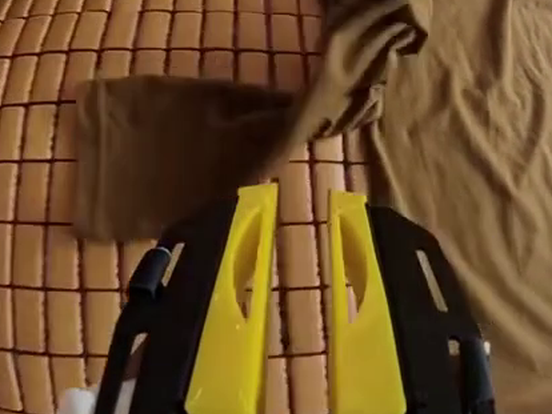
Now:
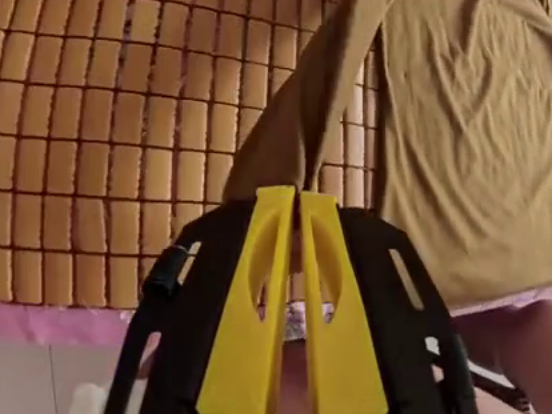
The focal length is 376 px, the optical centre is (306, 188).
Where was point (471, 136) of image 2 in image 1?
[525, 197]
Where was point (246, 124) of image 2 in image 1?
hidden
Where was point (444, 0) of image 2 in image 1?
[460, 17]
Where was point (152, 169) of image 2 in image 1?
[61, 316]
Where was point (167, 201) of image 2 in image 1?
[82, 354]
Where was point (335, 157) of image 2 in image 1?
[306, 276]
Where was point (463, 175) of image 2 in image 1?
[520, 258]
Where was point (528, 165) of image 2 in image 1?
out of view
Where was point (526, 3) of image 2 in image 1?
out of view
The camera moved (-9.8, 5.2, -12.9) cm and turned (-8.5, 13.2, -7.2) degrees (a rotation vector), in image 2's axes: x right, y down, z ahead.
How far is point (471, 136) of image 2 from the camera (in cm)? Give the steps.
Match in image 1: (525, 197)
Lens distortion: too large to triangulate
Estimated depth ≈ 49.3 cm
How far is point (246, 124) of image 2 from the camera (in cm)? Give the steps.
Match in image 1: hidden, so can't triangulate
Estimated depth ≈ 36.1 cm
